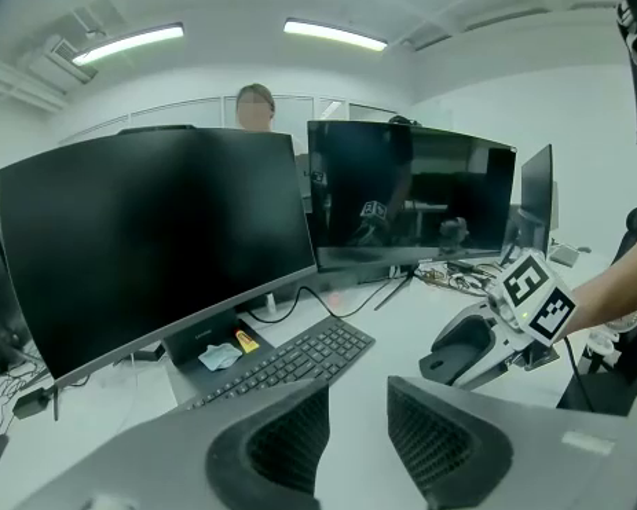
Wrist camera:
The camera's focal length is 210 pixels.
**How far does the camera sit from the surface at (231, 326) (cm)? Digits only.**
47.2

**How far away from the viewer does the surface at (207, 384) sit (cm)? Digits only.**
33.1

**Estimate depth: the surface at (402, 356). Report lengths in cm. Digits only.**
35.2

**Report the depth value at the surface at (461, 127). Report lengths in cm. Digits only.**
221.9

